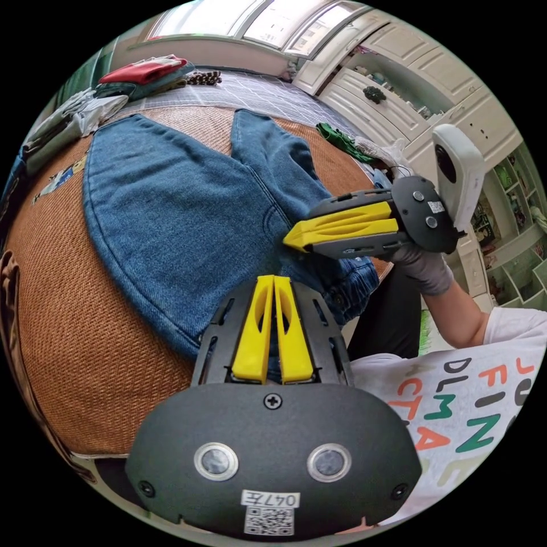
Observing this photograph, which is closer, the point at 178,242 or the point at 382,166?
the point at 178,242

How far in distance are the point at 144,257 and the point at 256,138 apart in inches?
14.05

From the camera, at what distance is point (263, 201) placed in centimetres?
22.1

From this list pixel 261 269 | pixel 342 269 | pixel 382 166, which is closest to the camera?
pixel 261 269

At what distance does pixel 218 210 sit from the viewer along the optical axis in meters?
0.192

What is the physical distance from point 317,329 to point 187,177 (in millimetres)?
252

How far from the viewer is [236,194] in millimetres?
206

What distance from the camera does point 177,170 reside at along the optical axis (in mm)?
185

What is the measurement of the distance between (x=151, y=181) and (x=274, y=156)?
25.5cm

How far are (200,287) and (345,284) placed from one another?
0.206 meters

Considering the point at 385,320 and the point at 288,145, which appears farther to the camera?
the point at 385,320

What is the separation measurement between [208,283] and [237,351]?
11.3 centimetres

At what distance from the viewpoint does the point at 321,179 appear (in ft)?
1.303

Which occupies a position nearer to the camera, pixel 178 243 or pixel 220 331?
pixel 220 331

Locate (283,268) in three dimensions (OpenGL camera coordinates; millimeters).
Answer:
(11, 12, -208)

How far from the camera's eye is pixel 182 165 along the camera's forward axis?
0.629ft

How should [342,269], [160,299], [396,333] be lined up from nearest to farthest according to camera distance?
[160,299], [342,269], [396,333]

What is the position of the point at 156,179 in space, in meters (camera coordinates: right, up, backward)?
(-0.168, 0.140, -0.166)

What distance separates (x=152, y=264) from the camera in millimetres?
141

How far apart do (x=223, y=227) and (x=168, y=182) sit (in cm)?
11.2

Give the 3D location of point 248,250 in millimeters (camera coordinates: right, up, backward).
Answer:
(-34, 34, -199)

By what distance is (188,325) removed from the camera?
138 mm

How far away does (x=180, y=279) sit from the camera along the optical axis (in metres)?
0.151
